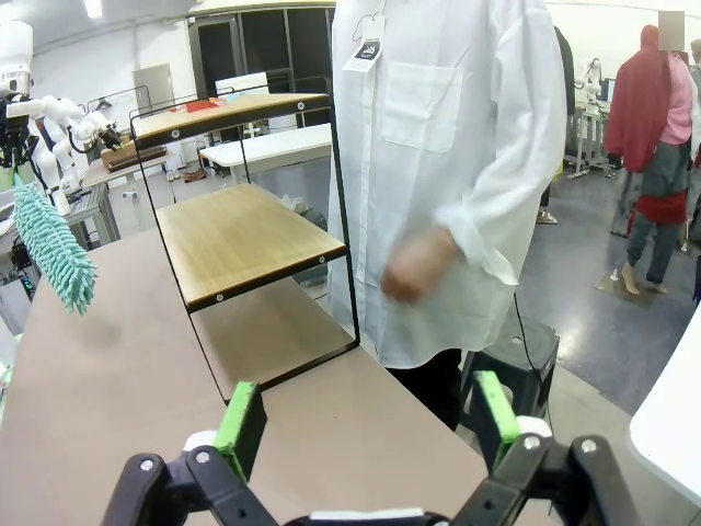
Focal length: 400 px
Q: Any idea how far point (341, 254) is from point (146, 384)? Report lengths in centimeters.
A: That's roughly 34.8 cm.
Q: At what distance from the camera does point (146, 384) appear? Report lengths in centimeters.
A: It's 51.5 cm away.
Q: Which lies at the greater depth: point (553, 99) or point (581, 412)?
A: Point (581, 412) sits farther back.
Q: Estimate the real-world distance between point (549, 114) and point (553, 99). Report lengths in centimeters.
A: My estimate is 2.3 cm.
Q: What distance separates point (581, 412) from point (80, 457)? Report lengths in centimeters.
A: approx 157.4 cm
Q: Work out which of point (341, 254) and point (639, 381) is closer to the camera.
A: I'd say point (341, 254).
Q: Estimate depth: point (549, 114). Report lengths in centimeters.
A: About 45.0 cm from the camera.
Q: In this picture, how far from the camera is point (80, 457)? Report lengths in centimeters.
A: Roughly 39.1 cm from the viewpoint.
